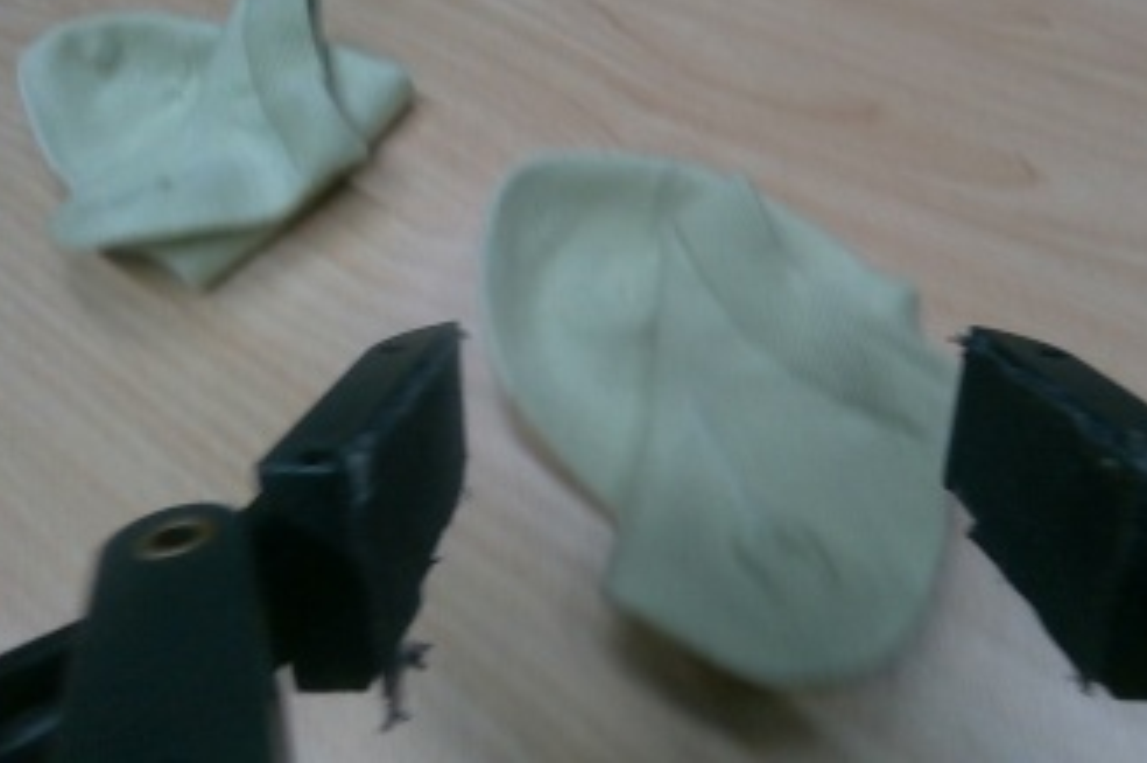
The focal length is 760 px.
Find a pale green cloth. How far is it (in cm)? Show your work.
Pixel: (204, 124)
Endpoints: (57, 171), (409, 93)
Size in pixels = √((409 − 57)² + (171 − 93)²) = 361 px
Physical size ≈ 9.2 cm
Distance = focal length × physical size / size in pixels = 760 × 9.2 / 361 = 19.4 cm
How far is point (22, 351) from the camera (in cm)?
17.2
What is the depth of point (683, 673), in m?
0.128
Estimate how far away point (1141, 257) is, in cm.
17.2
